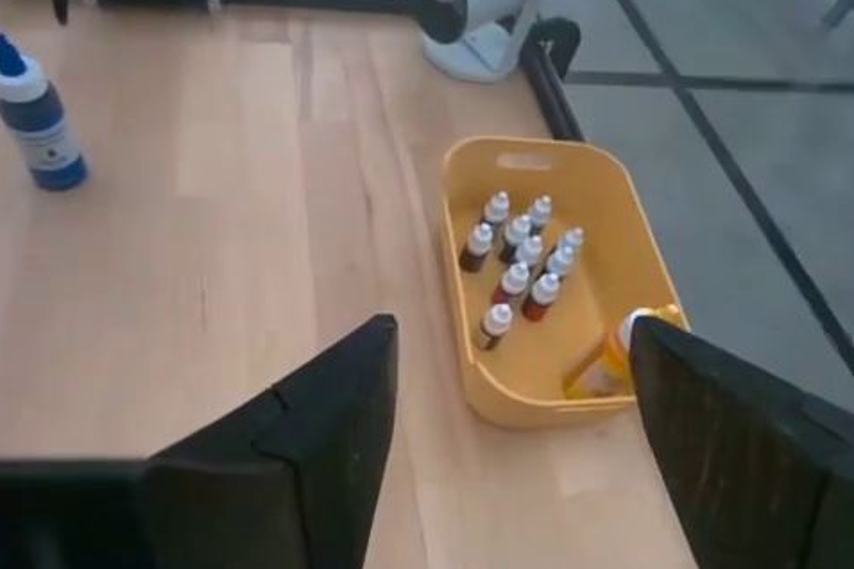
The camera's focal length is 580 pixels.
Query: If a horizontal line sweeps down the photo from its top edge, which would it touch first, the larger blue bottle at pixel (27, 101) or the small round bottle at pixel (477, 246)?
Result: the larger blue bottle
Query: Someone meant to say 'the left one' of the small round bottle at pixel (477, 246) and the larger blue bottle at pixel (27, 101), as the camera sees them, but said 'the right one' by mistake. Which did they intend, the small round bottle at pixel (477, 246) or the larger blue bottle at pixel (27, 101)?
Result: the larger blue bottle
Query: For a grab at the centre of this view, which way should the robot correct to get the yellow plastic bin at pixel (616, 283), left or right?
Result: right
Query: Shove the small round bottle at pixel (477, 246) toward the larger blue bottle at pixel (27, 101): does it go left or right in this picture?
Result: left
